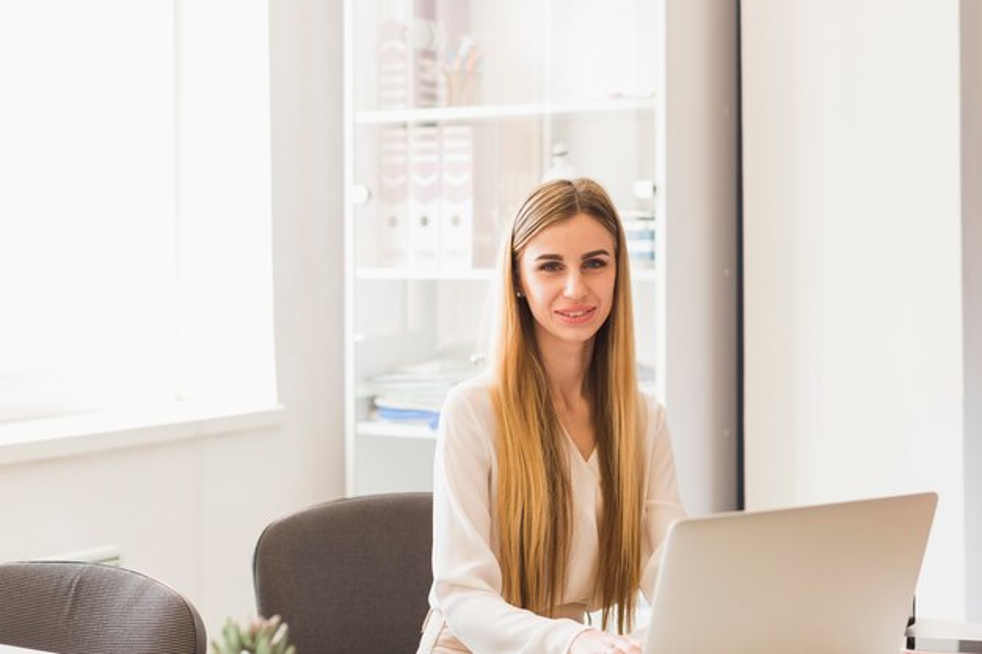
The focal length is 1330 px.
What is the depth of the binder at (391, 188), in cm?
324.0
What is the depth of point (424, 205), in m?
3.215
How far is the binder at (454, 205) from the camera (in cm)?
318.6
